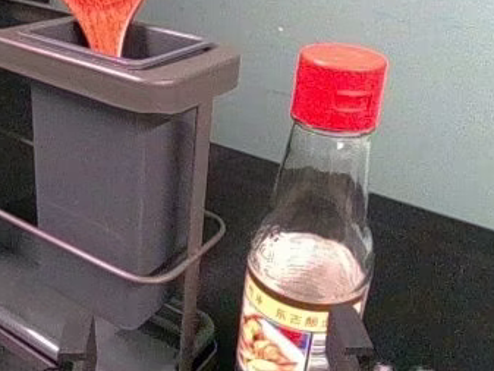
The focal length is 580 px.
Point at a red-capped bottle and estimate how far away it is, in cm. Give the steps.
Pixel: (311, 255)
Edges: (254, 236), (373, 253)
Apparent span = sqrt((373 - 254)^2 + (253 - 236)^2) = 120 px
Real span ≈ 4.4 cm
Distance from the camera = focal length * real span / apparent span = 580 * 4.4 / 120 = 21.3 cm
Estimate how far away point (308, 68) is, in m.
0.190
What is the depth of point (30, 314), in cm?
30.2
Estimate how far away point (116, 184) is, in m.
0.224
